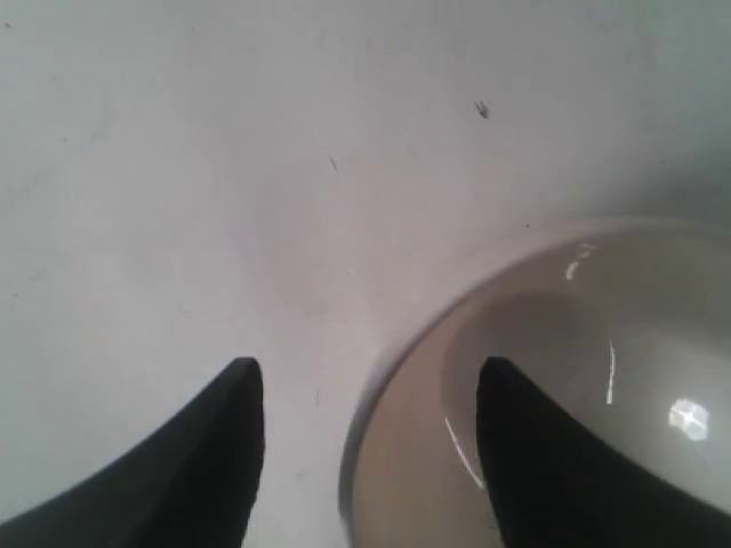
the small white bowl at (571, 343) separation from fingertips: 71 millimeters
